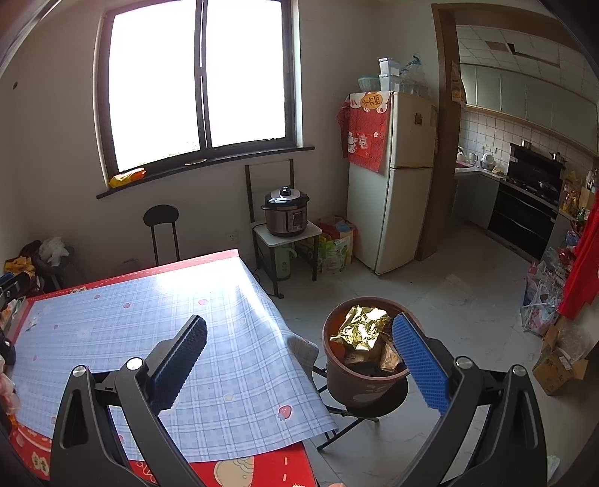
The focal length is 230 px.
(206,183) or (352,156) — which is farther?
(352,156)

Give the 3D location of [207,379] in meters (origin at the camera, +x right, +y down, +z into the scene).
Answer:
(-0.181, 0.260, 0.385)

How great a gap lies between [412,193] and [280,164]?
0.972 meters

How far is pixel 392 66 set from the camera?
1032 mm

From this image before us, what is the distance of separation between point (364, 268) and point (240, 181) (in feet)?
3.886

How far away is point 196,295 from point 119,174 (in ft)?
3.855

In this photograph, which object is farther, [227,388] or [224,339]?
[224,339]

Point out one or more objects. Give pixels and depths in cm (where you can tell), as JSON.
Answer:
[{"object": "pressure cooker", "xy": [286, 214], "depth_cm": 135.8}, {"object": "brown trash bin", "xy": [361, 369]}, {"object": "fridge", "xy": [393, 180], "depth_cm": 133.7}]

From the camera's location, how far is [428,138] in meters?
1.294

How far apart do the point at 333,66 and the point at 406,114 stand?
73.2 centimetres

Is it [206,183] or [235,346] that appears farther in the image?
[206,183]

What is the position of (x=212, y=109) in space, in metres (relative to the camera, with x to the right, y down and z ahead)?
(-0.584, -0.958, 1.295)

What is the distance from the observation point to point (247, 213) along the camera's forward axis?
1.653m

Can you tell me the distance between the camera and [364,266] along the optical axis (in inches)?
73.73

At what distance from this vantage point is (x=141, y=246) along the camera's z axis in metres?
1.328

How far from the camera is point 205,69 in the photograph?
3.607ft

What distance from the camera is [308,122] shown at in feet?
5.008

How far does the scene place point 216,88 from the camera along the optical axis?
122.4 cm
